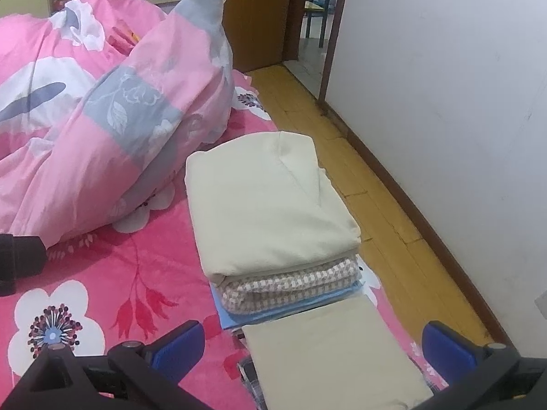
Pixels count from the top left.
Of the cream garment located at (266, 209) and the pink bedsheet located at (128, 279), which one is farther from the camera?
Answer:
The pink bedsheet.
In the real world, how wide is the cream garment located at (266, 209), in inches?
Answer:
9.0 inches.
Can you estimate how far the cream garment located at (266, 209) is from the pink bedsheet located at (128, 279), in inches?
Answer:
13.6 inches.
